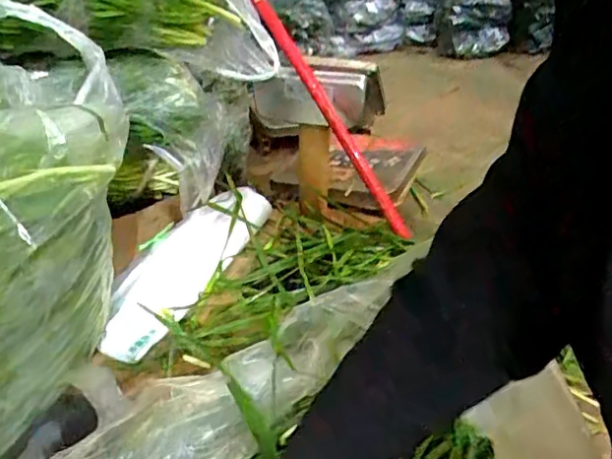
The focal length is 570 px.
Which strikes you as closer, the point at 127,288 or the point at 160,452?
the point at 160,452

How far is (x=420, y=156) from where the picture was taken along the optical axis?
4.381 feet

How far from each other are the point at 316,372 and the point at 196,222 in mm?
368

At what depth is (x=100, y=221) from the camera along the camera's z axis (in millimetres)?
570

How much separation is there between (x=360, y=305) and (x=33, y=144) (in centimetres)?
33.7

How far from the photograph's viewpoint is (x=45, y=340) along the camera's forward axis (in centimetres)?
46.7

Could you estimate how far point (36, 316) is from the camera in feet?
1.47

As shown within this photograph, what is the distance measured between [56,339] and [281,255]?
0.45 metres

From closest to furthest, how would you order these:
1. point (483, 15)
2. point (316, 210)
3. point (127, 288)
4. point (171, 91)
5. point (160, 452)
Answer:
point (160, 452), point (127, 288), point (171, 91), point (316, 210), point (483, 15)

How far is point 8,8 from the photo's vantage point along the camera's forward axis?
601mm

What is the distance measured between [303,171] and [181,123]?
18.00 inches

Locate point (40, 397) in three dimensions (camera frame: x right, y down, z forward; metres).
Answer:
(-0.229, 0.145, 0.494)

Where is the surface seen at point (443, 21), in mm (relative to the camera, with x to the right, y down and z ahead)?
(591, -897, 2460)

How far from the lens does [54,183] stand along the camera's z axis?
1.618 feet

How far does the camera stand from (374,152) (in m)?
1.32

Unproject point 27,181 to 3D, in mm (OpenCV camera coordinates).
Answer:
(-229, -39, 468)

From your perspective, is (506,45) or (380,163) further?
(506,45)

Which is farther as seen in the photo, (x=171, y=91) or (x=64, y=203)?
(x=171, y=91)

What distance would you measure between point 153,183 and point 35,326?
62.6 cm

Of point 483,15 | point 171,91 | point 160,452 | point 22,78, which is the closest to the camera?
point 160,452

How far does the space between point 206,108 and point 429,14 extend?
1.78 metres

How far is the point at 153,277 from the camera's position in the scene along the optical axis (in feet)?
2.59

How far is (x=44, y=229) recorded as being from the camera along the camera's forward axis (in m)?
0.46
